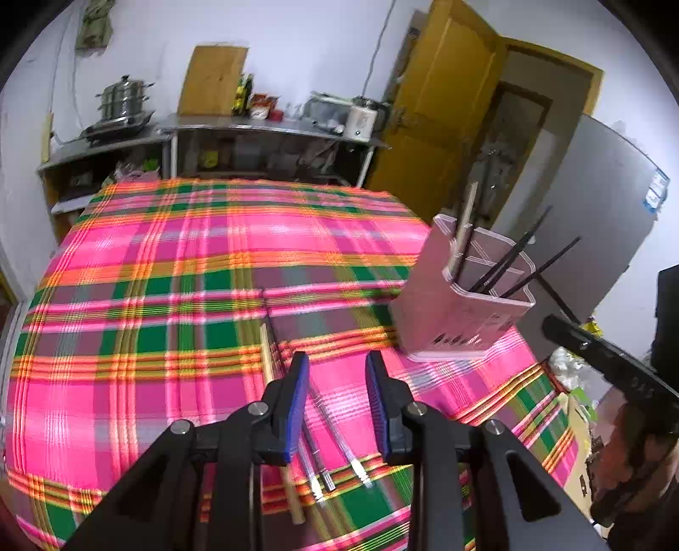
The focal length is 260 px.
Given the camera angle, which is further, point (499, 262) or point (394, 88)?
point (394, 88)

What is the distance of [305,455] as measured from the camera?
186 mm

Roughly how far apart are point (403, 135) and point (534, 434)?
159.4 cm

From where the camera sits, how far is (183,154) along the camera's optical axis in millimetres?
1070

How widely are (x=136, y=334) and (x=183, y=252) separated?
13.8 cm

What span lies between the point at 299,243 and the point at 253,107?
1.264 meters

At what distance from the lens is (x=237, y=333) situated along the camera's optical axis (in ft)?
0.839

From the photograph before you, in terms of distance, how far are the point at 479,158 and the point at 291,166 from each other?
284.2cm

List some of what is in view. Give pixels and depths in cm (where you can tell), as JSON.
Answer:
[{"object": "grey fridge", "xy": [594, 221]}, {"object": "wooden chopstick", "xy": [268, 360], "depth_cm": 24.2}, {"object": "steamer pot", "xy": [123, 100]}, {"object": "metal counter", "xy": [263, 127], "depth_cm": 97.9}, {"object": "plaid tablecloth", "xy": [170, 297], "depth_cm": 25.6}, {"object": "yellow door", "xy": [441, 119], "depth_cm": 133.5}]

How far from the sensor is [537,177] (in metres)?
1.933

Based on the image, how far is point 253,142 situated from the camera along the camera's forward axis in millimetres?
1267

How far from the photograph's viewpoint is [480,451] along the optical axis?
0.056 meters

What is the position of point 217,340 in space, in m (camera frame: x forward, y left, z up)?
(0.242, 0.119, -0.049)

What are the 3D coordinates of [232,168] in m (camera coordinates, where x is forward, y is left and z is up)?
(1.309, 0.596, 0.715)

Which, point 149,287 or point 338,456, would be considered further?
point 149,287

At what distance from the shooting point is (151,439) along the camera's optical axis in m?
0.151

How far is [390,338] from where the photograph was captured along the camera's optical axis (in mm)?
306

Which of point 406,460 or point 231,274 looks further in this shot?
point 231,274
